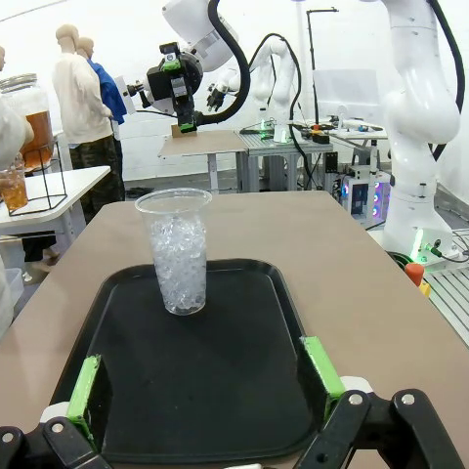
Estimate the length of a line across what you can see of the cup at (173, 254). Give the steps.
Real size ≈ 16.1 cm
Opposite edges: (173, 190), (173, 313)
Size in pixels = 313 - 190 = 123 px
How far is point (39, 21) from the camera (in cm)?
323.4
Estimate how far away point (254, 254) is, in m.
0.598
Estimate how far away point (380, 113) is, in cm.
198.0
